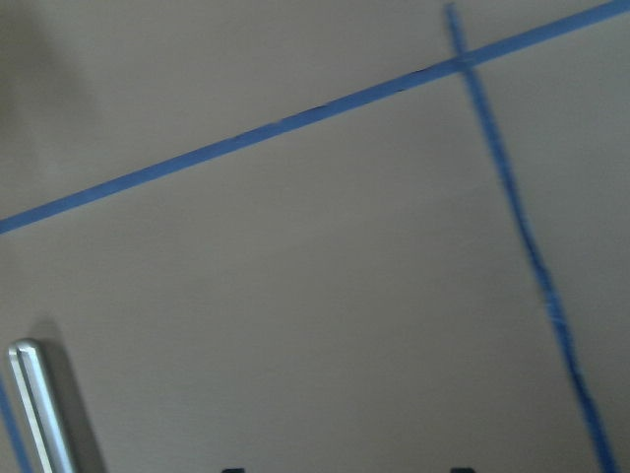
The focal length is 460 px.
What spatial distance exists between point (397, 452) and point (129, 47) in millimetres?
340

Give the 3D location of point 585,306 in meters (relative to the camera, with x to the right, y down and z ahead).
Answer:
(0.176, 0.044, 0.299)

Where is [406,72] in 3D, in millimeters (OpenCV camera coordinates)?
(61, -112, 308)

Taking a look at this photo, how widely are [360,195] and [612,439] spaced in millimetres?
231

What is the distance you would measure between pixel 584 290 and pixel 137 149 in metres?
0.320

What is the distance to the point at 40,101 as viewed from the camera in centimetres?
33.5

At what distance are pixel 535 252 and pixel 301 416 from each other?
0.632ft

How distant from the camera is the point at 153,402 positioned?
331mm

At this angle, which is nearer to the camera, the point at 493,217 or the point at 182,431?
the point at 493,217

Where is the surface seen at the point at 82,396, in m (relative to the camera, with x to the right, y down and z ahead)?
(-0.172, 0.116, 0.337)

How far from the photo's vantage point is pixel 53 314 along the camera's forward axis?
338 millimetres

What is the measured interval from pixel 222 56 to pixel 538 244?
9.84 inches

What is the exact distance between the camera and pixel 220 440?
0.327 m

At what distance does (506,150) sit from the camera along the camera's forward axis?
0.302m

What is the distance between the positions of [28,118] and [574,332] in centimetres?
41.2

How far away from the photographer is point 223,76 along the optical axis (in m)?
0.321

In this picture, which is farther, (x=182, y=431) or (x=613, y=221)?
(x=182, y=431)

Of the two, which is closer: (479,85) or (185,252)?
(479,85)

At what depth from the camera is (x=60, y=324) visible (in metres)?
0.337

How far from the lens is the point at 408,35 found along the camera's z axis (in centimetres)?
30.7

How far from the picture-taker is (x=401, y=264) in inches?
12.23
